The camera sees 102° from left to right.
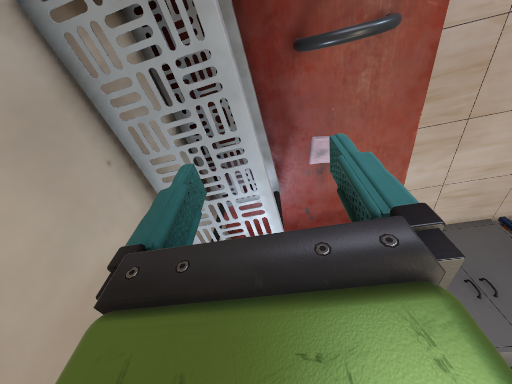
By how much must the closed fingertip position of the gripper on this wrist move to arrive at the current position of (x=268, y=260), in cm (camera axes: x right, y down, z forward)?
(-0.1, 3.8, -9.2)

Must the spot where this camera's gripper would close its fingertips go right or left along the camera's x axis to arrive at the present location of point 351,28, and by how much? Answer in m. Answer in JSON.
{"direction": "right", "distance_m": 0.158}

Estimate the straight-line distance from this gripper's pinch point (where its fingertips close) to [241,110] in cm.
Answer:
17.1

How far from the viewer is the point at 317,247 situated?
6.0 cm

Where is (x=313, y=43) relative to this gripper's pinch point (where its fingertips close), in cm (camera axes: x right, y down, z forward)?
(10.0, -25.2, 22.8)

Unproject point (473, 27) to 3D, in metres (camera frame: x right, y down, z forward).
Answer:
(1.047, -0.792, 1.007)

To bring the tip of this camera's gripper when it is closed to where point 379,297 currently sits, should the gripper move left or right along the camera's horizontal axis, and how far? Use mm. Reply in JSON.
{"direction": "right", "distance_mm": 23}

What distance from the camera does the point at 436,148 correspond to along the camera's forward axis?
1.386 m

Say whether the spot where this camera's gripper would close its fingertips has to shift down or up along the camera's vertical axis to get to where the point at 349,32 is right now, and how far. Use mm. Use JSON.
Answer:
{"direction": "up", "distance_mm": 254}

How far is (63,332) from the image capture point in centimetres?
21.5

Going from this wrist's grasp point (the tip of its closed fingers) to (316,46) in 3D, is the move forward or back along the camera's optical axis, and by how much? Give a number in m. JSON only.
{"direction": "forward", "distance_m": 0.230}

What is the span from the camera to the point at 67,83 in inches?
10.44

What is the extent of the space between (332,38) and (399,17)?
0.121 m

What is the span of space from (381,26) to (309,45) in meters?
0.119

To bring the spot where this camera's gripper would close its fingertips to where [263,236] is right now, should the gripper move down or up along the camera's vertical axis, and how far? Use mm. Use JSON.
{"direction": "down", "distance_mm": 33}

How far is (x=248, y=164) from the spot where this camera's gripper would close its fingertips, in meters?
0.194

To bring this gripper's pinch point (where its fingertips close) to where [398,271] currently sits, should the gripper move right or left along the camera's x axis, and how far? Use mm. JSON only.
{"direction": "right", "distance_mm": 30}

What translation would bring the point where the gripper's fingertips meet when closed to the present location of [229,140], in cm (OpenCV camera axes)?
(-7.8, -12.4, 42.5)

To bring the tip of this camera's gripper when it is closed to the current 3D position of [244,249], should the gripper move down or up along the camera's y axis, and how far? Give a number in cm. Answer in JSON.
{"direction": "down", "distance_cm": 3.6}
